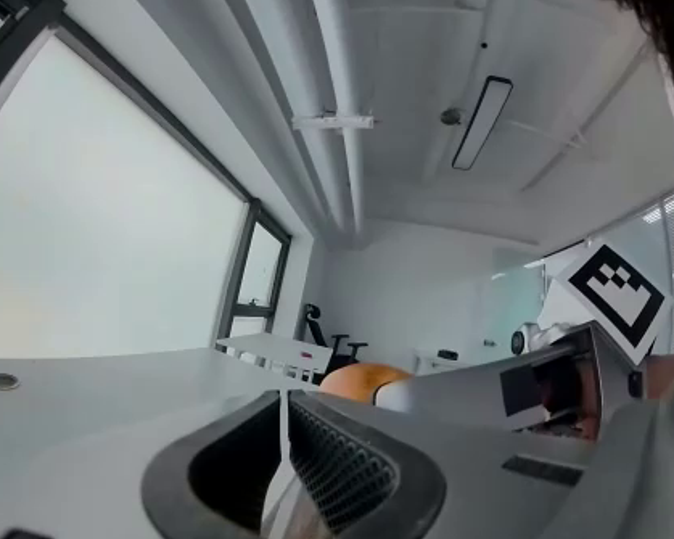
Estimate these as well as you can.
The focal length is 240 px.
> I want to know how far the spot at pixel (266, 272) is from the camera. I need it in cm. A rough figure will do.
221 centimetres
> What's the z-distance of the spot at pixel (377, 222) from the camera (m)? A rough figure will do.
3.34 metres
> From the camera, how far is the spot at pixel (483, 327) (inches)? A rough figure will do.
122 inches
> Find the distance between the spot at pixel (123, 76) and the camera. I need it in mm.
526 millimetres
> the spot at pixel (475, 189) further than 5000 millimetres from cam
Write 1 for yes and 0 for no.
0
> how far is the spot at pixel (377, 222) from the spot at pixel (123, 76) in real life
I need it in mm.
3096 millimetres
